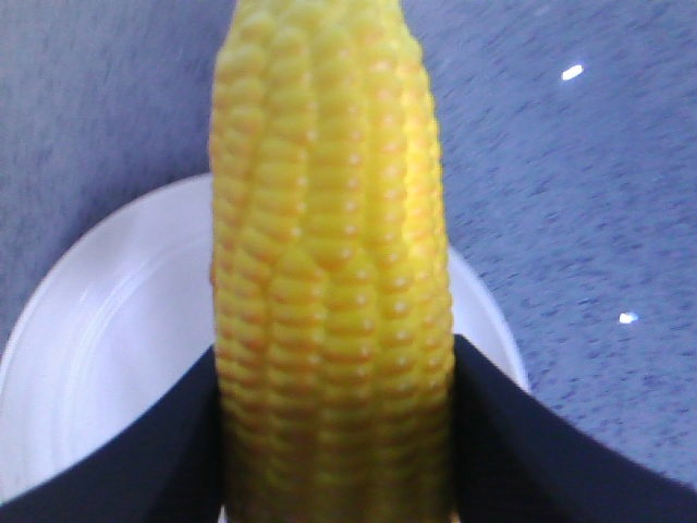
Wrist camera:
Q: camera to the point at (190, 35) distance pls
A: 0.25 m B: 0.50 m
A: A
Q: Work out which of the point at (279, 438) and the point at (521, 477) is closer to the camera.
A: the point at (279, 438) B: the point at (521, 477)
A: B
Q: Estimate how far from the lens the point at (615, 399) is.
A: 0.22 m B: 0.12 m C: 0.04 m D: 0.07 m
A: A
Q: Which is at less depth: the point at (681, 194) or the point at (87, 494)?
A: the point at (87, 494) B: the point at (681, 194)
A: A
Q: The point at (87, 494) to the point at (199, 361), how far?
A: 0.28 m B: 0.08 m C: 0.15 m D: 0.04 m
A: D
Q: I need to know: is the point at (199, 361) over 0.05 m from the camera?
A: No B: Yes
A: B
